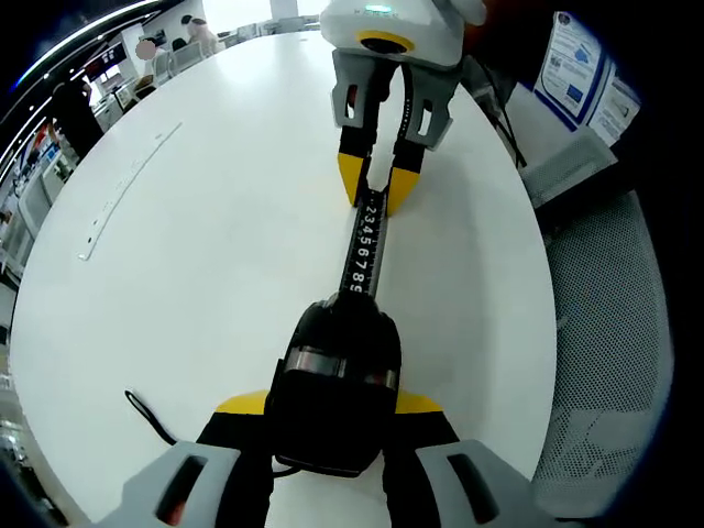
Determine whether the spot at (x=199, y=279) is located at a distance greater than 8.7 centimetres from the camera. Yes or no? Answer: Yes
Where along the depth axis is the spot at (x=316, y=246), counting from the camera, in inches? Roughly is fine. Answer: That's 7 inches.
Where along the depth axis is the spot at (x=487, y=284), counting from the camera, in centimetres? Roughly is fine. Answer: 18 centimetres.
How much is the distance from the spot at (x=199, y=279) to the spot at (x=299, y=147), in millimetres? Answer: About 184 millimetres.
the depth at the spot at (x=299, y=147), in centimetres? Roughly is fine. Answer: The depth is 24 centimetres.
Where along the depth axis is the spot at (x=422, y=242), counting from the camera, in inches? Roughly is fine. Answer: Close to 8 inches.
